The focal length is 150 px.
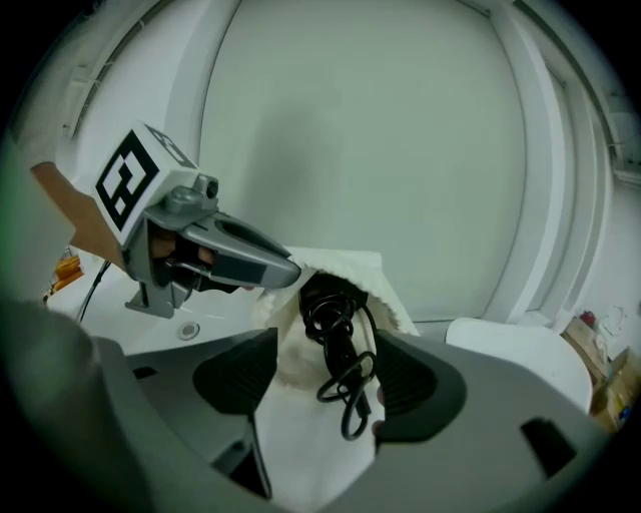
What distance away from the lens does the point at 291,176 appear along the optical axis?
0.49 meters

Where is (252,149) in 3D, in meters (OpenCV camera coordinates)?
(-0.257, -0.393, 0.463)

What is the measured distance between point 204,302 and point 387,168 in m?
0.72

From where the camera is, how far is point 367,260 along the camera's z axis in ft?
1.40

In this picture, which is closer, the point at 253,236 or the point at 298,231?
the point at 253,236

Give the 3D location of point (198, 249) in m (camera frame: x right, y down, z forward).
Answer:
(-0.101, -0.005, 0.103)

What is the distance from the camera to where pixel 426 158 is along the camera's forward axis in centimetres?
42.0

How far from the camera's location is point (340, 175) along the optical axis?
1.561 feet

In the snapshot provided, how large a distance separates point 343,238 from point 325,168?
0.26 m

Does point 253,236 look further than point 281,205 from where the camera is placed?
No

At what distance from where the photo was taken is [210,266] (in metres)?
0.11

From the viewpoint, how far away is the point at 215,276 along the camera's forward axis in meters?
0.11

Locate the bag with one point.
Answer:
(301, 426)

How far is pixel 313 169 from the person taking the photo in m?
0.48

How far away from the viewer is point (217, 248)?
99 millimetres

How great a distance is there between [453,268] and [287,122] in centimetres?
88.4

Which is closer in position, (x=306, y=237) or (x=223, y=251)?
(x=223, y=251)

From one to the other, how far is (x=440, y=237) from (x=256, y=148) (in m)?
0.78
